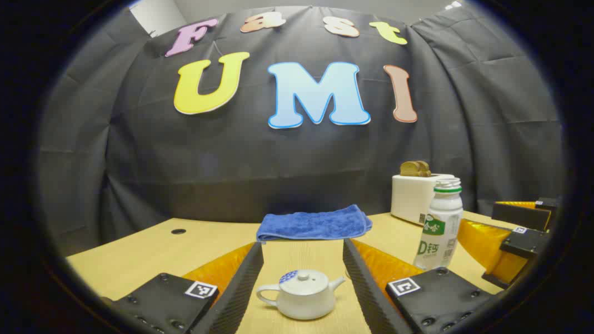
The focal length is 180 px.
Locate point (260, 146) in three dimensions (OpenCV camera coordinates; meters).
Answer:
(-0.132, -0.083, 0.630)

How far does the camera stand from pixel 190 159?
0.613 meters

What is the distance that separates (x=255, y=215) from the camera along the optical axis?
64.3 centimetres

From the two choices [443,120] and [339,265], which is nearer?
[339,265]

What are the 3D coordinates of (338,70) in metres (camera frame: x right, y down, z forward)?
(0.177, -0.465, 0.628)

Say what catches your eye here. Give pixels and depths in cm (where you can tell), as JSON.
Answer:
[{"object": "folded blue cloth towel", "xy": [313, 224], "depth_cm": 54.0}, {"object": "pale wooden table", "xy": [125, 252]}, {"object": "small white ceramic teapot", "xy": [300, 295], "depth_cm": 15.1}]

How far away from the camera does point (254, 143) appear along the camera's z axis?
2.066ft

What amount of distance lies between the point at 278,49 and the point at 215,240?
909 millimetres

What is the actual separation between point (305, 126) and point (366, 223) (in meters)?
0.441

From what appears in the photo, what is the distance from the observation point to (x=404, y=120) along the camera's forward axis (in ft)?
2.076

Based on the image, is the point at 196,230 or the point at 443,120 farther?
the point at 443,120

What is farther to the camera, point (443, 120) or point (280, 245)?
point (443, 120)

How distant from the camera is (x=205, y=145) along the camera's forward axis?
2.029 feet

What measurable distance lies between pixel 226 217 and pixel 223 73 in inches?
27.18

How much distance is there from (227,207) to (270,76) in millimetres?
624

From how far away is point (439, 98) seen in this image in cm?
63.7

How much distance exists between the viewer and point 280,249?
428 mm

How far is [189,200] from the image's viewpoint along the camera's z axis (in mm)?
625
